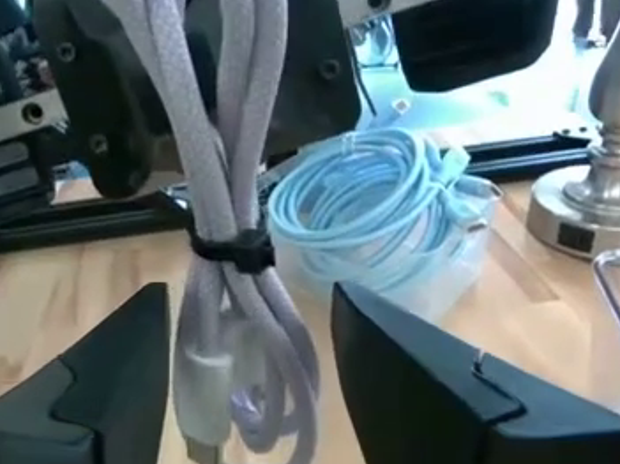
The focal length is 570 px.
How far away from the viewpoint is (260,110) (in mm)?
86

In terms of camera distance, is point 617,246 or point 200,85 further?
point 617,246

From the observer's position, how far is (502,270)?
53.7cm

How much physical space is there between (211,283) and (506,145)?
676 mm

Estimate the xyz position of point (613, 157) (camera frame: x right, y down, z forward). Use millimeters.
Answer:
(256, -65, 540)

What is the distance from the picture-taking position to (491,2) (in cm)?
16.4

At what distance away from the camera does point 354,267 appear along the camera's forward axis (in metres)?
0.459

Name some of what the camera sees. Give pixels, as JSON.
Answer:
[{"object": "bundled lavender cable", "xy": [221, 237]}]

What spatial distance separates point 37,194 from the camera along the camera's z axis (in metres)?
0.169

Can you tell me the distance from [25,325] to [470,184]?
0.405 metres

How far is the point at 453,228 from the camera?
0.452 metres

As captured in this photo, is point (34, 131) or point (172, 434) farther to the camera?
point (172, 434)

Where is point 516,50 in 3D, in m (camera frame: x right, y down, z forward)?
(0.056, -0.050, 0.168)

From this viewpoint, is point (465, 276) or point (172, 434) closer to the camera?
point (172, 434)

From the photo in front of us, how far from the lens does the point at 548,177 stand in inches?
24.08

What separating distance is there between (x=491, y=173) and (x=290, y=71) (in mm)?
566

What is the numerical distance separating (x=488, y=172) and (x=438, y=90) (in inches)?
20.54

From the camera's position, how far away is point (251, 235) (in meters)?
0.091
